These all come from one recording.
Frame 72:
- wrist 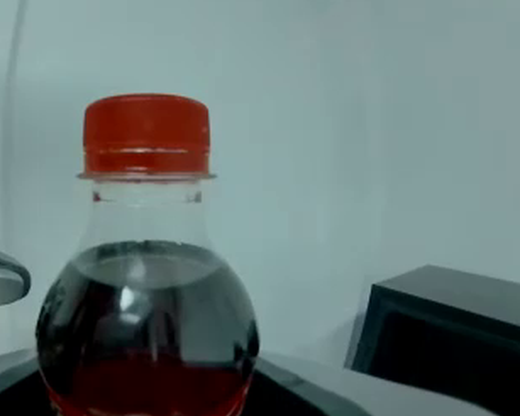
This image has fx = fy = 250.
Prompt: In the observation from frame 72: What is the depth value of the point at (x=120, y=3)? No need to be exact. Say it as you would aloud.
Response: four hundred eighty-three millimetres

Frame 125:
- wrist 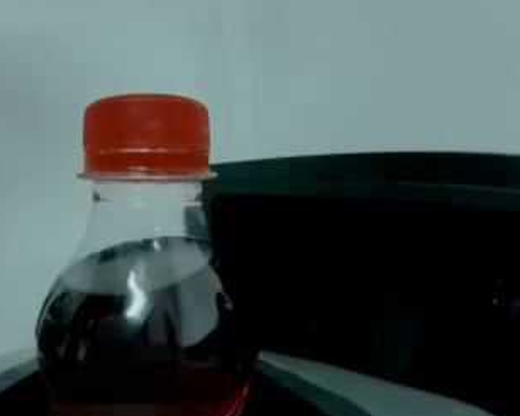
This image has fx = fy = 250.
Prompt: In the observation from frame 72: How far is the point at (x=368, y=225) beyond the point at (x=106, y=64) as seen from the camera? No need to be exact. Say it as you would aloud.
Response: three hundred eighty-five millimetres

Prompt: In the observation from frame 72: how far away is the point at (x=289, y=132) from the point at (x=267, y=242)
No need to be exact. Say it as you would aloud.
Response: three hundred seventeen millimetres

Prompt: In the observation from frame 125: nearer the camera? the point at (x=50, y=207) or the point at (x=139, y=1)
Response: the point at (x=50, y=207)

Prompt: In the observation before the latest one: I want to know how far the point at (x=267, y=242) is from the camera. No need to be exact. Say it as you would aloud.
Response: seven hundred twenty-three millimetres

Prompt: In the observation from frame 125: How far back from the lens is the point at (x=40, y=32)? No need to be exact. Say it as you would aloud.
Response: three hundred fifty-six millimetres

